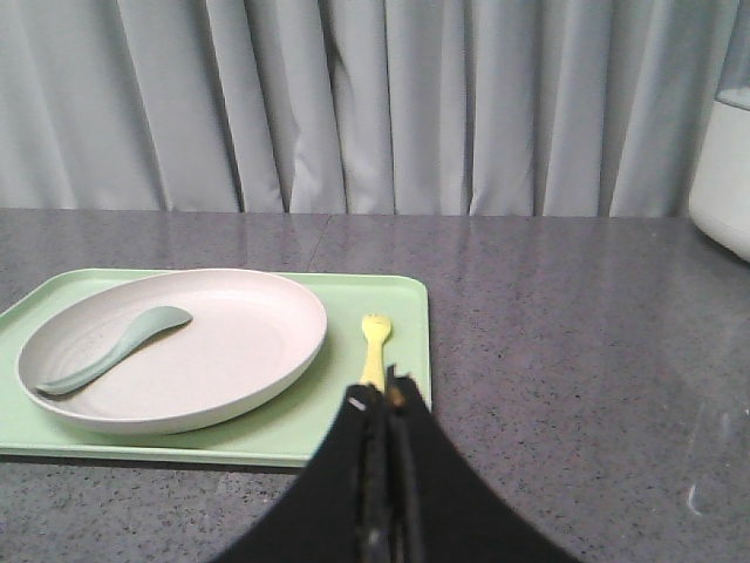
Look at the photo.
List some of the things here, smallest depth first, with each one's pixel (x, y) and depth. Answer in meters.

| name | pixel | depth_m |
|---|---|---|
| green tray | [286, 431] | 0.386 |
| yellow spoon | [376, 329] | 0.503 |
| white appliance | [720, 194] | 0.629 |
| gray curtain | [445, 107] | 0.768 |

